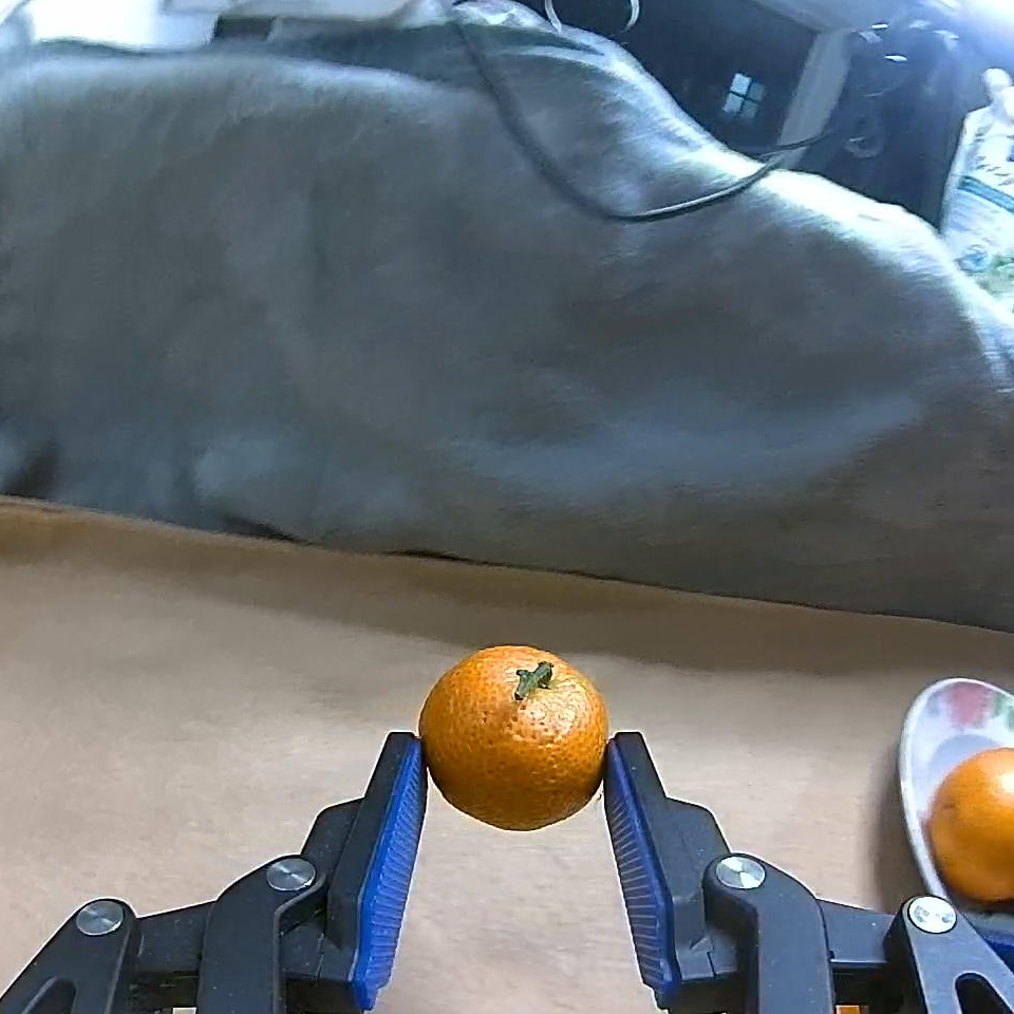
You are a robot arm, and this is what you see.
(1) I'm curious how wide the large orange seen at [513, 728] is. Roughly is fine. Spell it out.
Solution: three centimetres
(2) Which one's further back, the large orange seen at [513, 728] or the tan blanket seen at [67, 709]?
Solution: the tan blanket
(3) Calculate the distance from the tan blanket seen at [67, 709] to the large orange seen at [513, 728]. Roughly is fine. Spell it out.
Solution: seventeen centimetres
